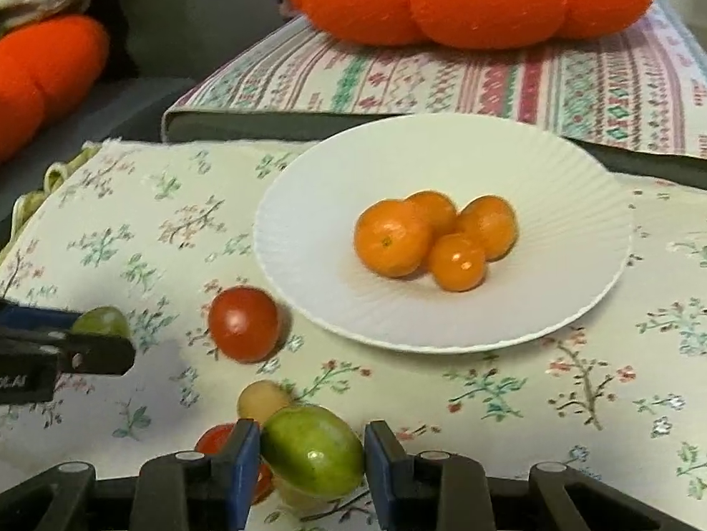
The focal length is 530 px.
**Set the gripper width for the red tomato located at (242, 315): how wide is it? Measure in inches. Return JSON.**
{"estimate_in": 1.5}

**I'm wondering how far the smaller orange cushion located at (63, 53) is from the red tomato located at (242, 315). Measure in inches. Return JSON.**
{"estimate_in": 16.4}

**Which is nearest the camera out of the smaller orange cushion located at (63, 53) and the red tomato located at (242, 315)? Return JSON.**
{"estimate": "red tomato"}

